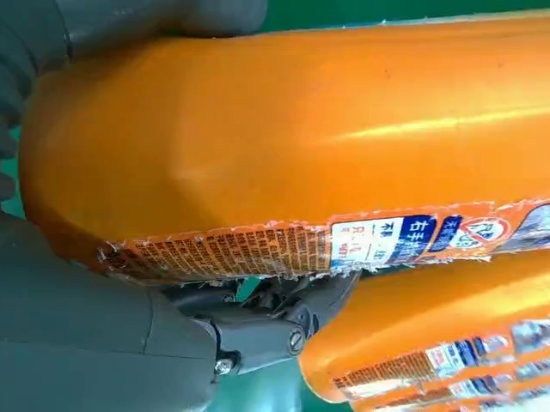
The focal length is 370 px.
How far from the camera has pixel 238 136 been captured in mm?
91

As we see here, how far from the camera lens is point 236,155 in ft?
0.30

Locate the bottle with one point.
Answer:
(335, 129)

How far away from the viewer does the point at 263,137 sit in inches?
3.56

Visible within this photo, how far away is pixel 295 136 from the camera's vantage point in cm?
9.0

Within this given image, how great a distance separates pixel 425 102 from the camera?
0.292ft

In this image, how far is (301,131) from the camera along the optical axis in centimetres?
9.0

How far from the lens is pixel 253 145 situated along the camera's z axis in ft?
0.30

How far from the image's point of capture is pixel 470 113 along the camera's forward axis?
89 mm
